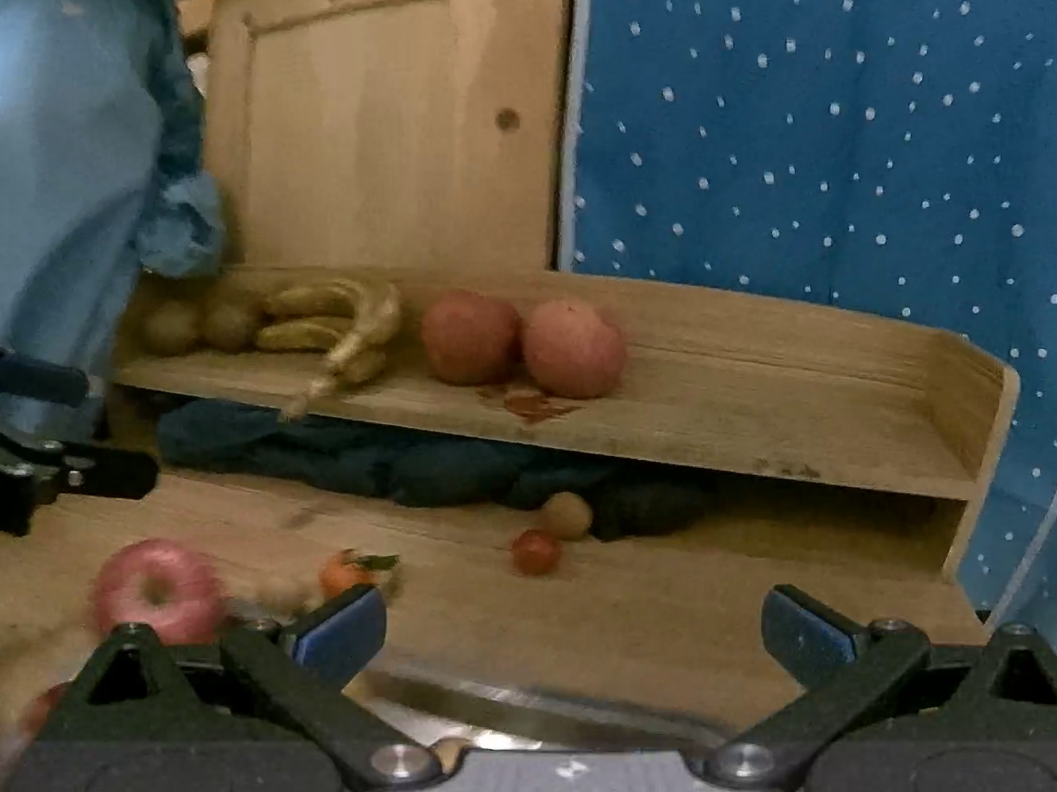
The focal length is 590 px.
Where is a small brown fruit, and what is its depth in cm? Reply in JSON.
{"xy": [567, 514], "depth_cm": 34.3}
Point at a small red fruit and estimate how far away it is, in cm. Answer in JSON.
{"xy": [535, 551], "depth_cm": 31.5}
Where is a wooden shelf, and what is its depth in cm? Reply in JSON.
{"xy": [766, 405], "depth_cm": 37.5}
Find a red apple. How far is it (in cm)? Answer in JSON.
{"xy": [159, 592], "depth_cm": 19.9}
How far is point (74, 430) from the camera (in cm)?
36.8
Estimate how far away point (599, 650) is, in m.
0.268
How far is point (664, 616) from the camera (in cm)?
29.1
